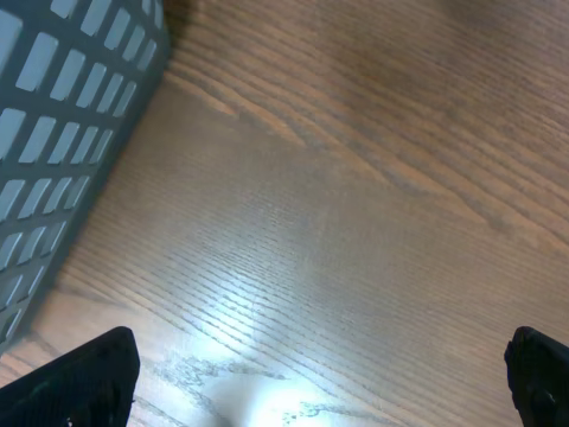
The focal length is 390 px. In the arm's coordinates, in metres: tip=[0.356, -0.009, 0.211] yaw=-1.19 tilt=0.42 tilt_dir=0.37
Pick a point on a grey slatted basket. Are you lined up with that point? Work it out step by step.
Grey slatted basket: pixel (50, 64)
Where the gripper would land: (314, 246)
Gap right in the picture ≈ -0.124 m
Gap up in the picture ≈ 0.099 m
Picture right, in the arm's axes = (cos(yaw), sin(yaw)) = (cos(-1.19), sin(-1.19)) = (0.372, -0.928)
Picture up, in the arm's axes = (-sin(yaw), cos(yaw)) = (0.928, 0.372)
Move = gap right × picture right + gap up × picture up = -0.124 × (0.372, -0.928) + 0.099 × (0.928, 0.372) = (0.046, 0.152) m
Target = tip + move = (0.356, -0.009) + (0.046, 0.152) = (0.402, 0.143) m
Distance to move = √(0.046² + 0.152²) = 0.159 m
Lined up (within 0.02 m)? 0.159 ≥ 0.02, so no
